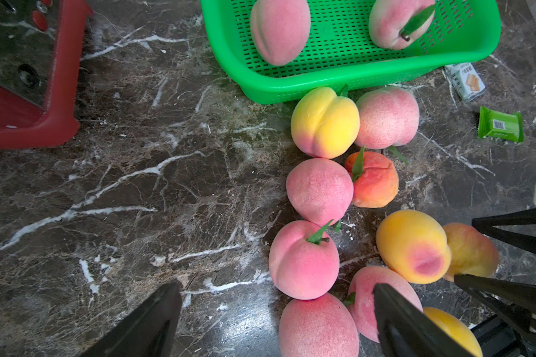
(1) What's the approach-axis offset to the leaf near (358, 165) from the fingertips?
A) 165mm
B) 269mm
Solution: A) 165mm
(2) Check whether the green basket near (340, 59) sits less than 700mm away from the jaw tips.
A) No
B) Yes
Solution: B) Yes
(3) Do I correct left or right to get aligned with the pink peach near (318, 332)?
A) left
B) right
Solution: B) right
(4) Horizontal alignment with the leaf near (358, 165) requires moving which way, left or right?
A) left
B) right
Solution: B) right
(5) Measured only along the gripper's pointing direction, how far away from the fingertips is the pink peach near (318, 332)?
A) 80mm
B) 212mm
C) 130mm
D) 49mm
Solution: D) 49mm
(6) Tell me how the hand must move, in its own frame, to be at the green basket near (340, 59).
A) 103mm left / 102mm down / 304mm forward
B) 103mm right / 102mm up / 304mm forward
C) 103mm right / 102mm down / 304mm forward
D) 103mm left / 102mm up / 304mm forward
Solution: B) 103mm right / 102mm up / 304mm forward
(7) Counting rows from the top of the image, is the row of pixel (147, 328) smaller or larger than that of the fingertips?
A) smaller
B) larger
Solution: B) larger
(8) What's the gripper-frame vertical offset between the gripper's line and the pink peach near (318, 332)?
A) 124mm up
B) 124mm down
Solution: B) 124mm down
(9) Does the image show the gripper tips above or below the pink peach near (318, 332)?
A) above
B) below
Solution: A) above
